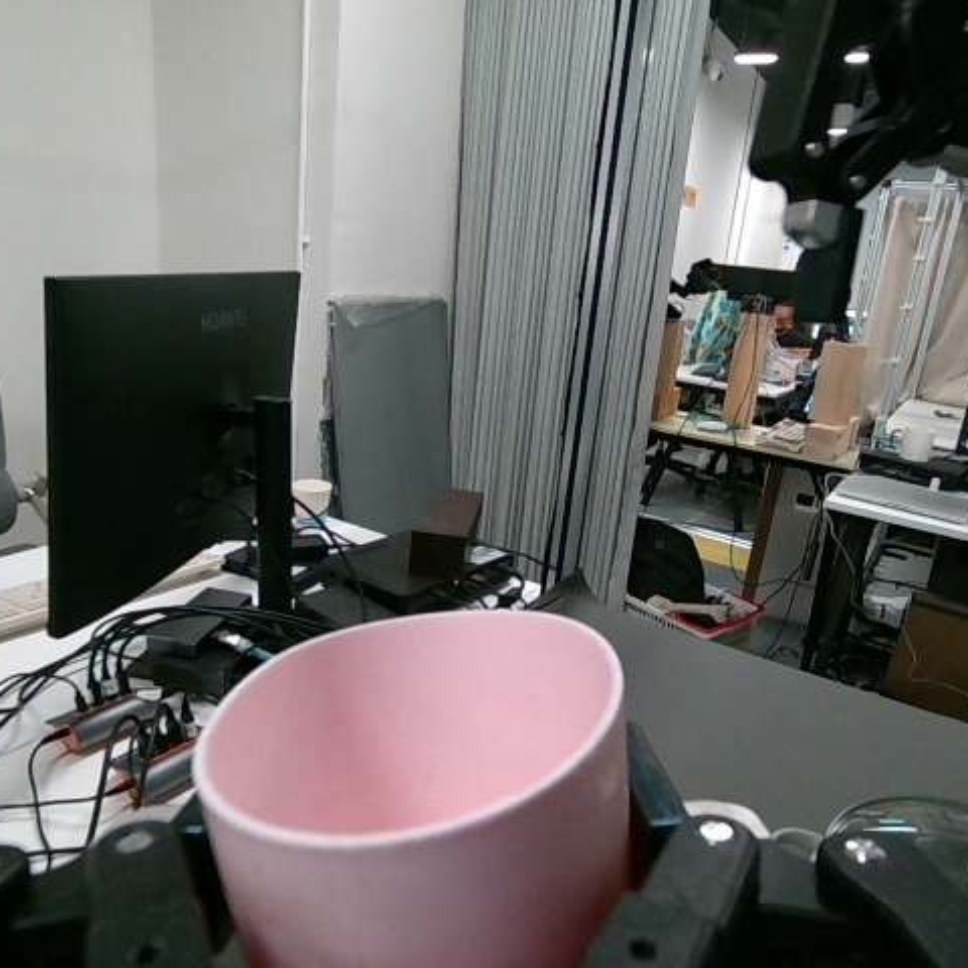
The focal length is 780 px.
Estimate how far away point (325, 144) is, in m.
2.077
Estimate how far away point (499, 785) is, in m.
0.169
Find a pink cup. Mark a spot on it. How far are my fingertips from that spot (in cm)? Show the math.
Where the fingertips would meet: at (449, 787), depth ≈ 16.4 cm
Pink cup: at (414, 777), depth ≈ 17.1 cm
Ahead = object depth − fingertip depth = 17.1 − 16.4 = 0.7 cm
Right of the fingertips ≈ -0.8 cm
Down from the fingertips ≈ 0.0 cm
Straight-line distance = √(ahead² + right² + down²) = √(0.7² + (-0.8)² + 0.0²) = 1.1 cm
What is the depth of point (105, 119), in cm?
224.8
